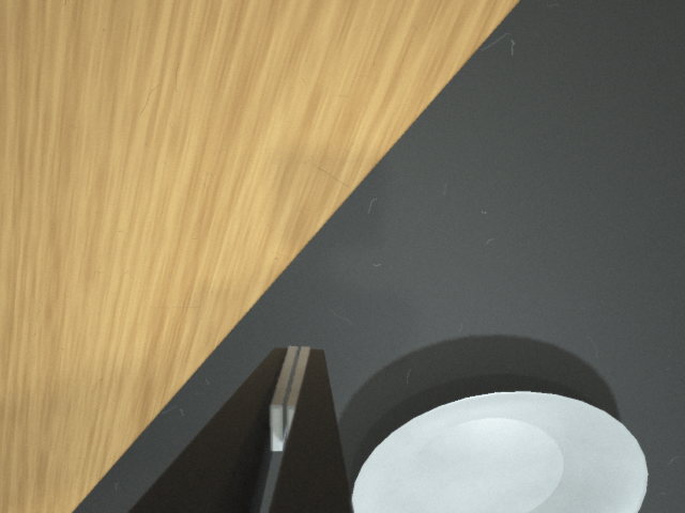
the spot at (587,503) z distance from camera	9.8 inches.
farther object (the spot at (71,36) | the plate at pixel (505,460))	The plate at pixel (505,460).
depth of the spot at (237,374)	8.9 inches.
